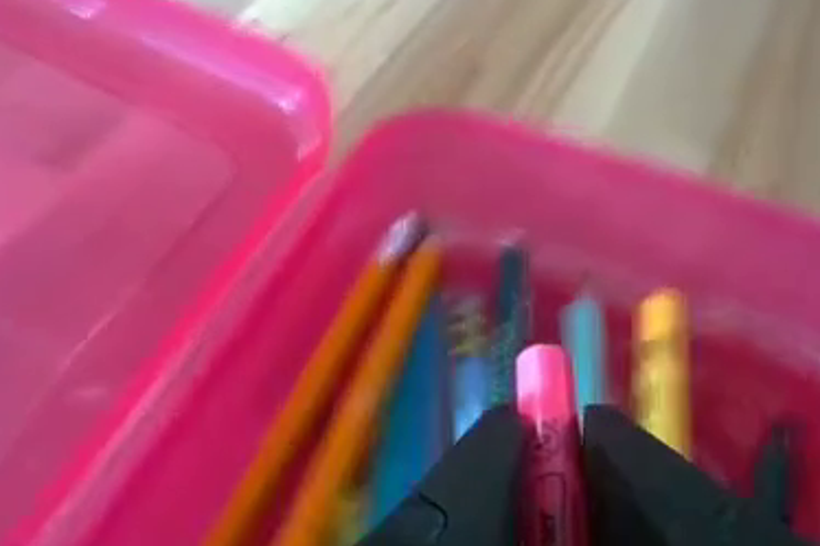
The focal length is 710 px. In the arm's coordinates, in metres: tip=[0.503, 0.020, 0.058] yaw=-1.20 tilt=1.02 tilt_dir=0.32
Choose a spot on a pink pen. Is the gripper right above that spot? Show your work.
Pink pen: at (547, 494)
Where the gripper would land: (562, 442)
Error right in the picture ≈ -0.005 m
Error up in the picture ≈ -0.015 m
Picture right, in the arm's axes = (cos(yaw), sin(yaw)) = (cos(-1.20), sin(-1.20)) = (0.362, -0.932)
Picture up, in the arm's axes = (-sin(yaw), cos(yaw)) = (0.932, 0.362)
Move = error right × picture right + error up × picture up = -0.005 × (0.362, -0.932) + (-0.015) × (0.932, 0.362) = (-0.016, -0.001) m
Target = tip + move = (0.503, 0.020) + (-0.016, -0.001) = (0.487, 0.019) m
Distance to move = √((-0.016)² + (-0.001)²) = 0.016 m
Lined up (within 0.02 m)? 0.016 < 0.02, so yes
